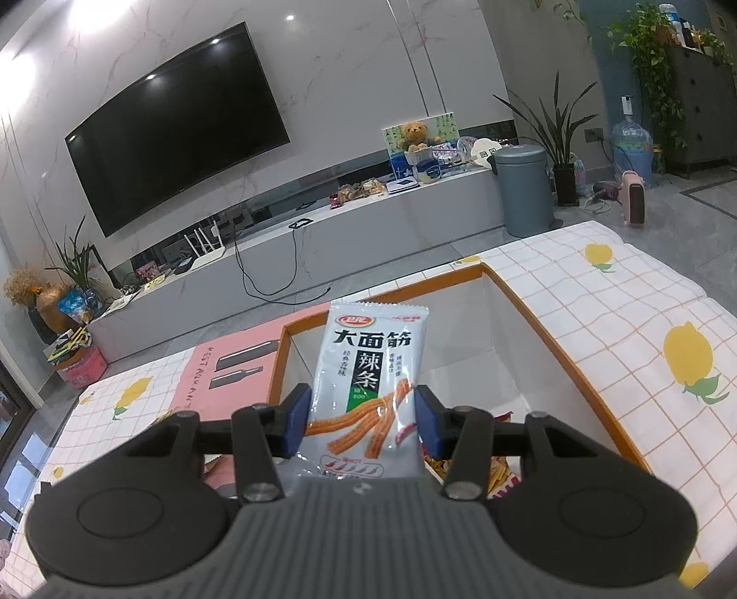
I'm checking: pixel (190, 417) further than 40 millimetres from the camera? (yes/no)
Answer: Yes
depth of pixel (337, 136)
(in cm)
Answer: Roughly 153.9 centimetres
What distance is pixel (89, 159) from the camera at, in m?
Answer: Roughly 1.296 metres
